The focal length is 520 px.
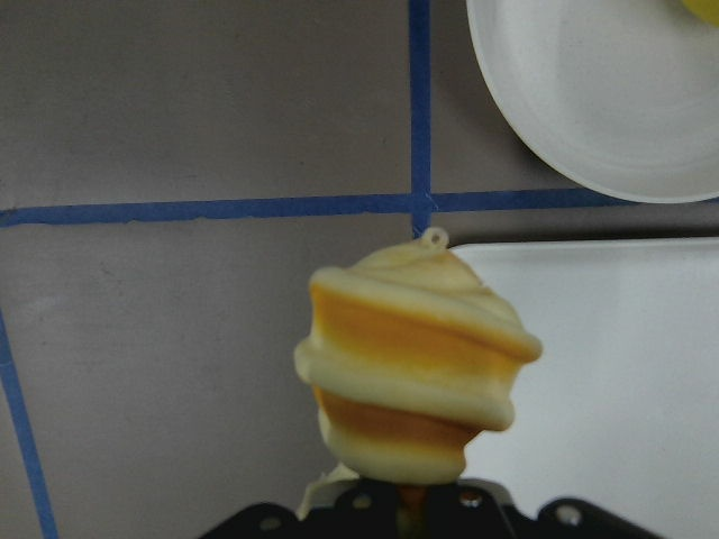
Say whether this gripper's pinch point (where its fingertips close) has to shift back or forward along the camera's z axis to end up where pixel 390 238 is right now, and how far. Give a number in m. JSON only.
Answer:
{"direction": "forward", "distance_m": 0.120}

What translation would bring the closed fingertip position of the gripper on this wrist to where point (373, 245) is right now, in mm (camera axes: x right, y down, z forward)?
(-5, -71, 121)

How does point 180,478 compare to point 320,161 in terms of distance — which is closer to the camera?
point 320,161

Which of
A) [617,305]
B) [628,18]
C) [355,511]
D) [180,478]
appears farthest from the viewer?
[180,478]

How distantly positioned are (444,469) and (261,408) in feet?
0.66

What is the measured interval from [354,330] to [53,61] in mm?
228

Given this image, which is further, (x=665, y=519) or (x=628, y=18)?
(x=665, y=519)

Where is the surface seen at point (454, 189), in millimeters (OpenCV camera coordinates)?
(48, -42, 272)

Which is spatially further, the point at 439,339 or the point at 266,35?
the point at 266,35

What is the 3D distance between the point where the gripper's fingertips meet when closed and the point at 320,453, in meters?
0.17

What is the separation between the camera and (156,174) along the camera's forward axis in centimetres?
26.9

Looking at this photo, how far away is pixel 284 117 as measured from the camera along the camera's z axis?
261mm

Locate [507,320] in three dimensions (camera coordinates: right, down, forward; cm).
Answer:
(3.6, 1.3, 13.1)

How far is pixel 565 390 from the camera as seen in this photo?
305 millimetres

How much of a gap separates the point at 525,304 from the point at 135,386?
0.748ft

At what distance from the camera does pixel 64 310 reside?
11.42 inches

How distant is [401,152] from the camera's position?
0.27m

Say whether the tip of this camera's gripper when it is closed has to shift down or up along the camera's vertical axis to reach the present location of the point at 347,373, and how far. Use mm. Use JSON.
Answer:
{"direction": "up", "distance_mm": 33}

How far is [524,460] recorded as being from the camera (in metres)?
0.32

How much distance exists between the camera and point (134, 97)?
25.8 centimetres

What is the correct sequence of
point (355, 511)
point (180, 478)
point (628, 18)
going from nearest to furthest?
point (355, 511) → point (628, 18) → point (180, 478)

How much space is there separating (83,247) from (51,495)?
16.7 cm

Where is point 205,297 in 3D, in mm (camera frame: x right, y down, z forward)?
(-87, 15, 289)

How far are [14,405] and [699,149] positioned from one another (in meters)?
0.40

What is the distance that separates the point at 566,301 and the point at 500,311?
176mm

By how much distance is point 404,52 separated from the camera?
0.830ft

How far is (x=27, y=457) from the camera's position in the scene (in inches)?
12.51
